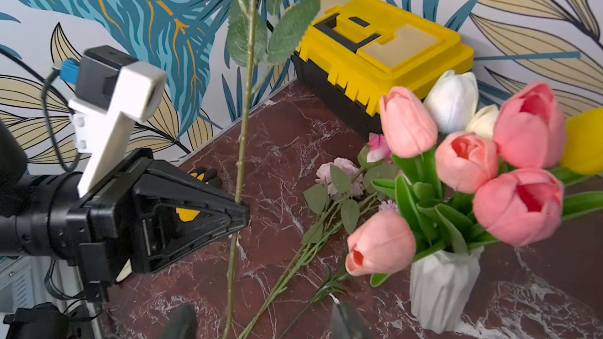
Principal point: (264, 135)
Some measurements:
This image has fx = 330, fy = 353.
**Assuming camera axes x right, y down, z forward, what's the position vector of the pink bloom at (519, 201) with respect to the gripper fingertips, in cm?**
(13.1, -1.7, 7.1)

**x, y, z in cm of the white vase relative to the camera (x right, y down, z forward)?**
(17.4, 12.5, 30.8)

